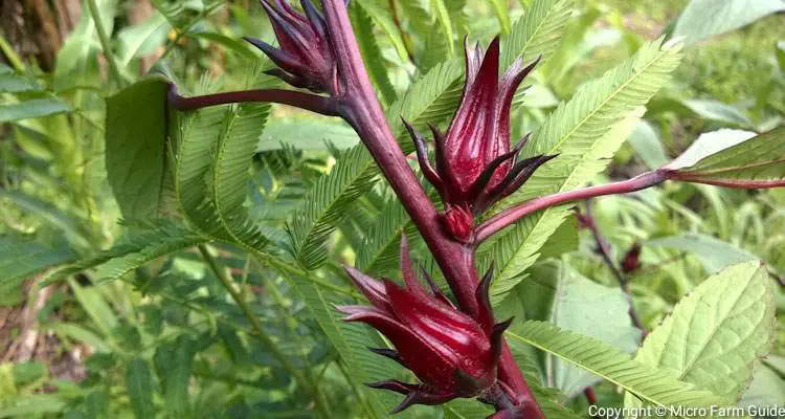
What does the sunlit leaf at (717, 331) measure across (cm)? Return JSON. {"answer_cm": 3.1}
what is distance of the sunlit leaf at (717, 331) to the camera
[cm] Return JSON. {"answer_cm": 32.1}
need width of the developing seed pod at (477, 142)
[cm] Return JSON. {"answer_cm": 3.7}
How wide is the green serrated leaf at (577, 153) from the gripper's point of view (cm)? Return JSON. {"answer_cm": 2.0}
